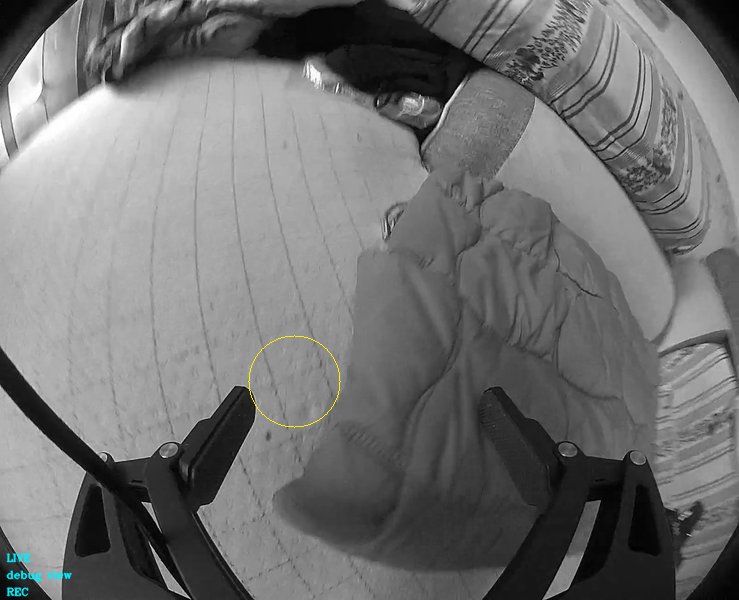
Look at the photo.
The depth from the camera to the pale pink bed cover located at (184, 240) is 17 centimetres.
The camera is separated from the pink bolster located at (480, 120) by 32 centimetres.
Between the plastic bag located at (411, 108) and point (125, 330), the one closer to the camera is point (125, 330).
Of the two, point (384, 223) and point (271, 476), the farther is point (384, 223).
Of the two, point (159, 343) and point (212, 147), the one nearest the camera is point (159, 343).
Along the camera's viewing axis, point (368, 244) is 24 centimetres out.
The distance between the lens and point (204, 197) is 19 centimetres.
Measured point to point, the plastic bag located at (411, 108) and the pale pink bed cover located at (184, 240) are 38 centimetres apart.
